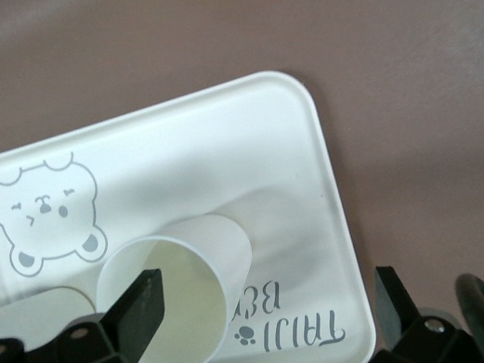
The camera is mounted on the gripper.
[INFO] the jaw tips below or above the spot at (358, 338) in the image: above
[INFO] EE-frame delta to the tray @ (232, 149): 3.1 cm left, 4.3 cm up and 10.3 cm forward
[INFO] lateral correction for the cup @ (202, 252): 3.7 cm left
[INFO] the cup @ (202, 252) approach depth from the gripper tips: 2.8 cm
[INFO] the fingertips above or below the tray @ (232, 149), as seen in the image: below
